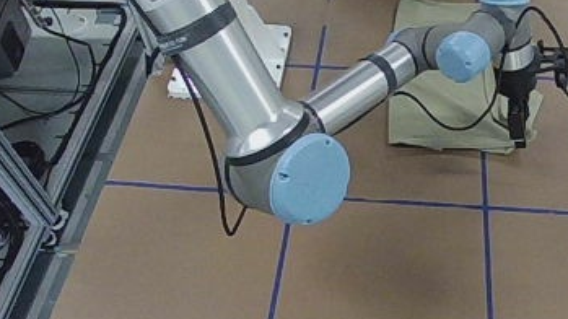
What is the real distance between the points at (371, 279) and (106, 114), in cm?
182.7
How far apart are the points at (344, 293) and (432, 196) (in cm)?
28.8
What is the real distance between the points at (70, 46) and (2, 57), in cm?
26.1
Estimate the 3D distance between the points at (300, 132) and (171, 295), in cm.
54.7
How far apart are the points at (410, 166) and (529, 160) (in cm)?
26.0
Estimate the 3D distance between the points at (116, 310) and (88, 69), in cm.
171.7
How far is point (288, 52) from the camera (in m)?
1.49
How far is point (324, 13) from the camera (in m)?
1.60
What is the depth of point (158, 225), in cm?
120.3
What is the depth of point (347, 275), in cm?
114.1
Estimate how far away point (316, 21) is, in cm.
157.9
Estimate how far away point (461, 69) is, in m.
0.94
